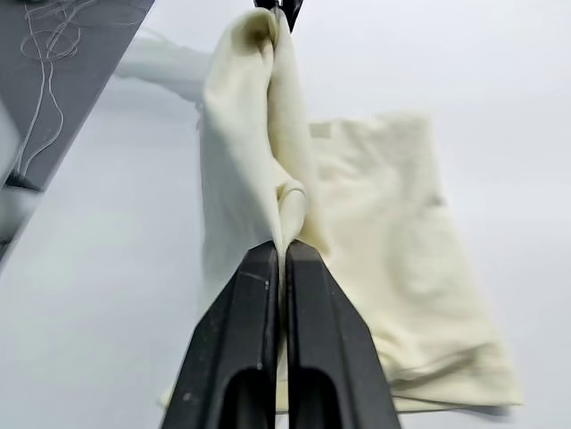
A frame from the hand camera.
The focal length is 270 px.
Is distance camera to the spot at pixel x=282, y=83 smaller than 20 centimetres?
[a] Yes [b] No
[a]
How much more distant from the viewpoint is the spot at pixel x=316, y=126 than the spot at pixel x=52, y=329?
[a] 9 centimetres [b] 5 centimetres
[a]
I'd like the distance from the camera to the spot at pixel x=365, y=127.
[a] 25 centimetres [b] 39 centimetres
[a]
